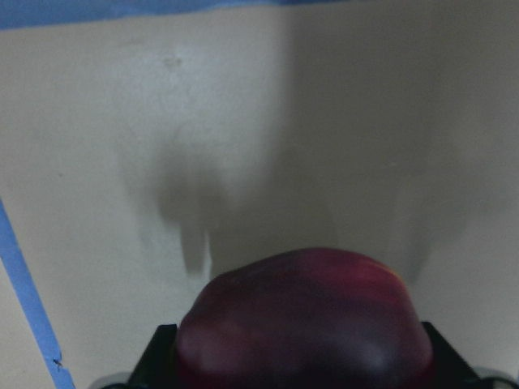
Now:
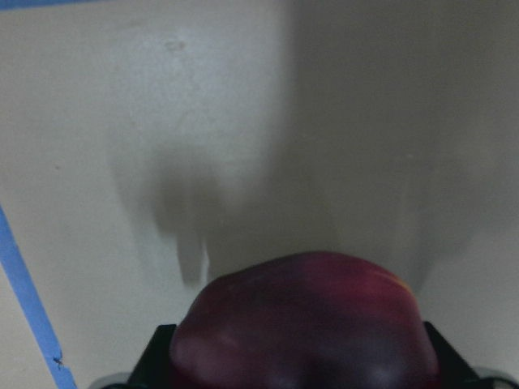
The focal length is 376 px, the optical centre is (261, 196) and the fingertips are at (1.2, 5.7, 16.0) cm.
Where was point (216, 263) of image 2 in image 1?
[218, 262]
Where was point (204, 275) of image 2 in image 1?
[207, 274]
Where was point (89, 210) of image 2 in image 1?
[91, 215]
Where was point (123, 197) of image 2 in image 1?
[124, 203]
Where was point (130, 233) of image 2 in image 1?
[131, 236]
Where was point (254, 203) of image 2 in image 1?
[248, 207]
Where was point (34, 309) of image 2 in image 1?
[35, 310]
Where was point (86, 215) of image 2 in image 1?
[87, 220]
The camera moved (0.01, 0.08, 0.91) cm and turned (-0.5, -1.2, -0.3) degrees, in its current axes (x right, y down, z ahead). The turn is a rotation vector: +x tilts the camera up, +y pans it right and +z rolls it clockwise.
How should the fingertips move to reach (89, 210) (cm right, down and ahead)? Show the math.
In image 1: (91, 215)
Lens distortion: small
Corrected for the turn = (91, 215) rotated by (0.5, 1.2, 0.3) degrees = (100, 211)
Shift in x = 100 - 89 = 11 px
Pixels from centre = 100 - 261 = -161 px
Depth = (focal length * move right - pixels from centre * move ahead) / shift = (376 * 0.01 - (-161) * 0.91) / 11 = (3.76 - (-146.51)) / 11 = 150.27 / 11 = 13.7 cm
Right of the camera = (x - centre x) * depth / focal length = (89 - 261) * 13.7 / 376 = -6.3 cm
Down from the camera = (y - centre y) * depth / focal length = (210 - 196) * 13.7 / 376 = 0.5 cm
From the fingertips = (right, down, depth) - fingertips = (-6.3, 0.5, 13.7) - (1.2, 5.7, 16.0) = (-7.5, -5.2, -2.3) cm
Between the fingers? no
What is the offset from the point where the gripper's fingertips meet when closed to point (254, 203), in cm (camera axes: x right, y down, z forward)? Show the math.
In image 1: (248, 207)
Lens distortion: small
Corrected for the turn = (248, 207) rotated by (0.5, 1.2, 0.3) degrees = (256, 204)
Shift in x = 256 - 254 = 2 px, too small to triangulate
Estimated depth ~ 14.7 cm
Right of the camera = (x - centre x) * depth / focal length = (254 - 261) * 14.7 / 376 = -0.3 cm
Down from the camera = (y - centre y) * depth / focal length = (203 - 196) * 14.7 / 376 = 0.3 cm
From the fingertips = (right, down, depth) - fingertips = (-0.3, 0.3, 14.7) - (1.2, 5.7, 16.0) = (-1.5, -5.4, -1.3) cm
Between the fingers? no
